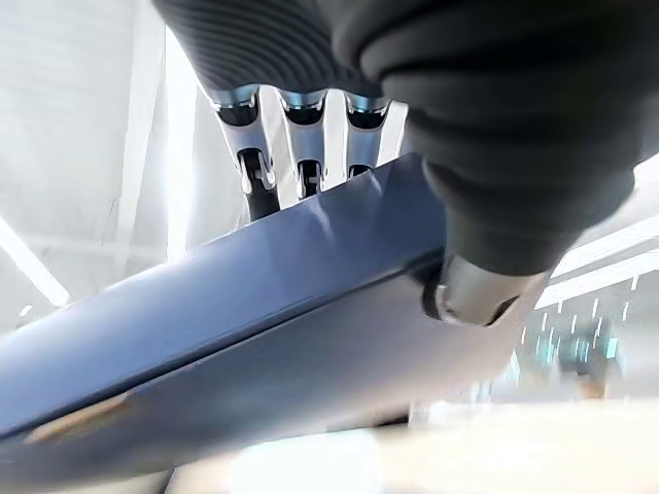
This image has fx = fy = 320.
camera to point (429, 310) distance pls 118 millimetres
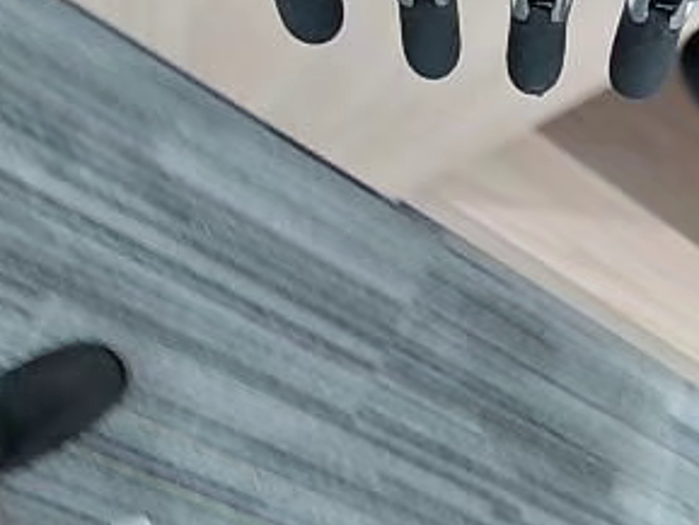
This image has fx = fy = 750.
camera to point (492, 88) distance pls 436 millimetres
